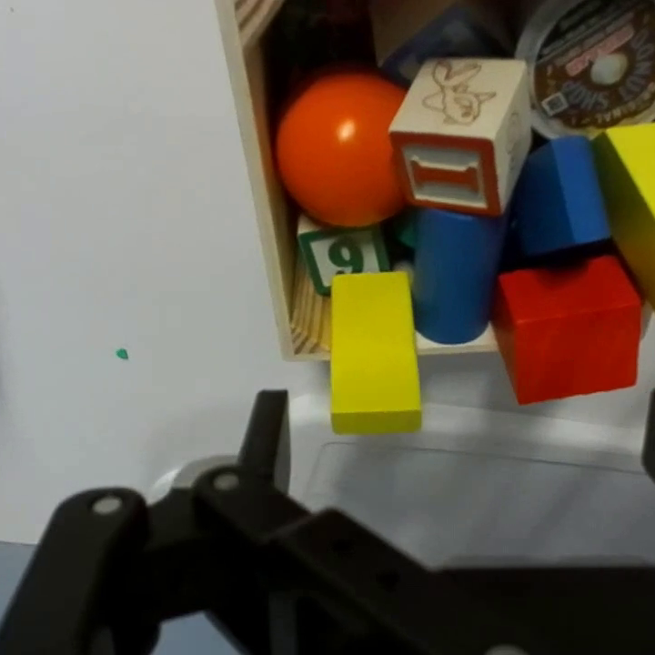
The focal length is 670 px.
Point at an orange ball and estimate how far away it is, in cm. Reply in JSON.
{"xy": [335, 151], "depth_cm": 19.1}
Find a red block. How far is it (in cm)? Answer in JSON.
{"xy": [565, 319], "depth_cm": 20.0}
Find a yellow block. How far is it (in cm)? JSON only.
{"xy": [646, 153], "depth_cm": 18.1}
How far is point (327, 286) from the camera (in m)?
0.250
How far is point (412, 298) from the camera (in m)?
0.238
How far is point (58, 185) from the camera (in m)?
0.264
